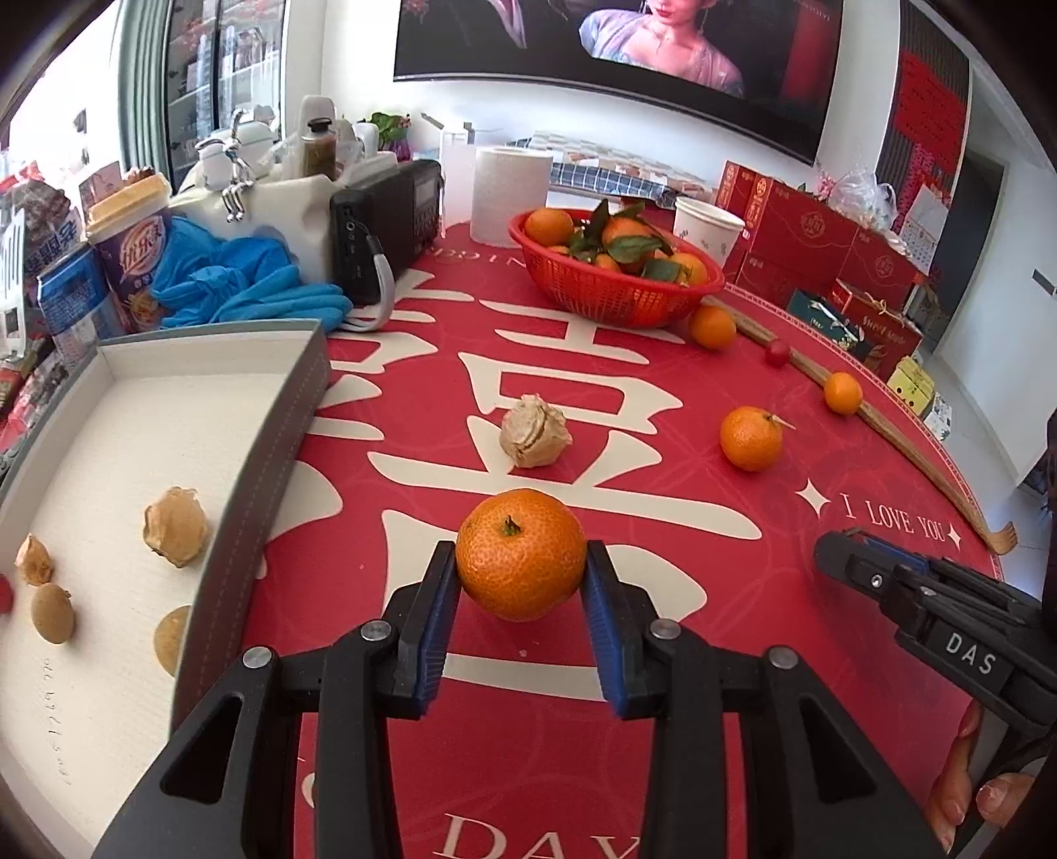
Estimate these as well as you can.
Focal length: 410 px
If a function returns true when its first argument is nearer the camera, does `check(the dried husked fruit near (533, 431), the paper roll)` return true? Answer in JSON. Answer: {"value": "yes"}
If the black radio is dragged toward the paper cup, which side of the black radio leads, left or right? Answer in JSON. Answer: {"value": "right"}
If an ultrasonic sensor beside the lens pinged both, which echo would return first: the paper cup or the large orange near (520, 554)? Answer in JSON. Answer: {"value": "the large orange"}
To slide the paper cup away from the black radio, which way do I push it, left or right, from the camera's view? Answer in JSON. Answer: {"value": "right"}
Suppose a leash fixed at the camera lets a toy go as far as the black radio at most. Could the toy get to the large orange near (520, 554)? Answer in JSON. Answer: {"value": "yes"}
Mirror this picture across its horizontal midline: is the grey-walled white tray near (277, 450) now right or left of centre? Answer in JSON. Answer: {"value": "left"}
